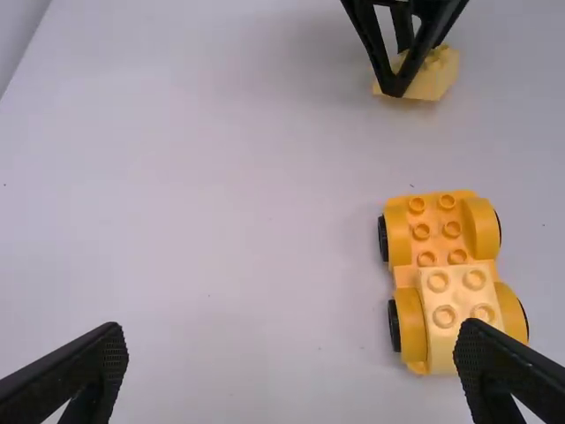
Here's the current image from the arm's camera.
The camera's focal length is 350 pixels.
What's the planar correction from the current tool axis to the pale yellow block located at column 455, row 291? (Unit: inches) right: 3.0 inches / down: 1.2 inches
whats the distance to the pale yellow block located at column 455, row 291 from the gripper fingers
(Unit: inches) approx 3.9 inches
